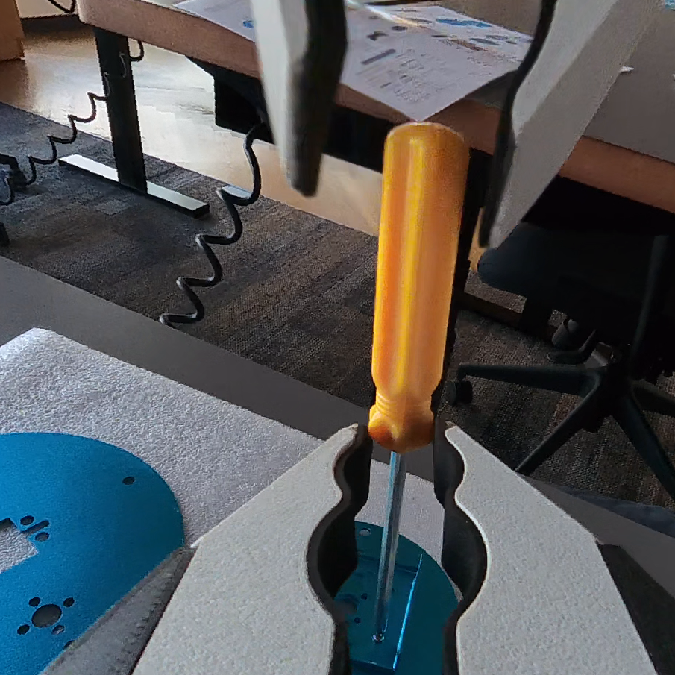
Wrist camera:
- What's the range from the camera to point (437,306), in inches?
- It's roughly 5.1 inches from the lens.
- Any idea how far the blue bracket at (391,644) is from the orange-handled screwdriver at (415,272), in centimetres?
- It comes to 12.3 centimetres.
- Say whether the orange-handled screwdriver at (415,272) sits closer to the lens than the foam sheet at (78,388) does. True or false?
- true
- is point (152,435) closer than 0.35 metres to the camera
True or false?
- true
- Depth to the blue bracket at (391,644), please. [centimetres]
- About 17.8 centimetres.
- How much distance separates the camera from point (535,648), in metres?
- Depth: 0.067 metres.
